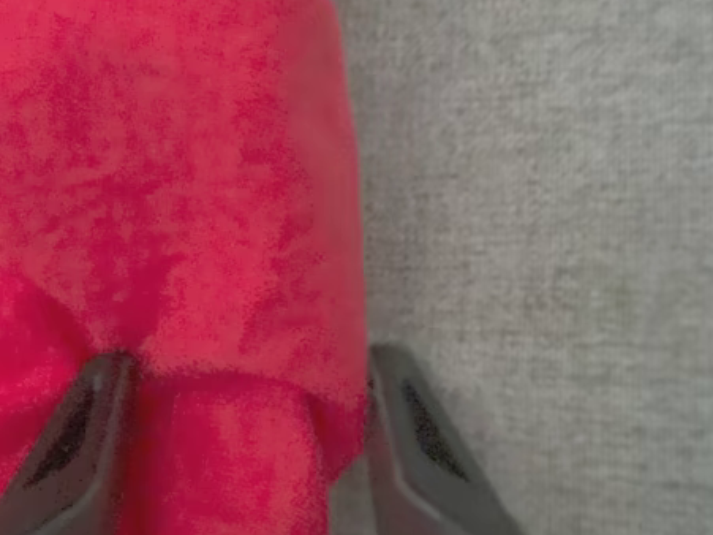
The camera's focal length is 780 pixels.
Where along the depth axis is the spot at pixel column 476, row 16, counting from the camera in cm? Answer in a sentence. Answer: The spot at pixel column 476, row 16 sits about 10.0 centimeters away.
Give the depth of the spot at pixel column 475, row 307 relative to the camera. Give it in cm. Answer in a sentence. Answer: It's about 9.2 centimeters away.
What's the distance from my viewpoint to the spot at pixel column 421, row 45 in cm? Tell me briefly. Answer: Somewhere near 10.0 centimeters.
